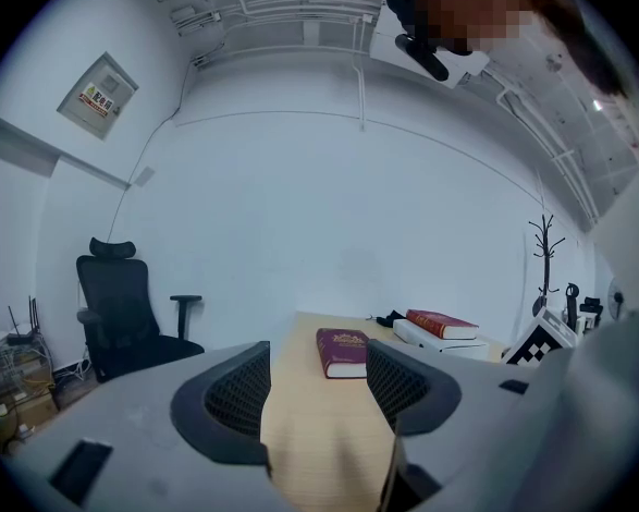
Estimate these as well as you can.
the spot at pixel (191,285) distance from lens	867 mm
closest between the spot at pixel (368,135) and the spot at pixel (398,351)	The spot at pixel (398,351)
the spot at pixel (172,198) distance from viewpoint	909 mm
the spot at pixel (205,241) range from camera	893 mm
the spot at pixel (284,364) z distance from camera	354 mm
the spot at pixel (320,171) depth from viewpoint	944 mm
measured distance the spot at pixel (284,364) to the spot at pixel (172,198)	1297 mm
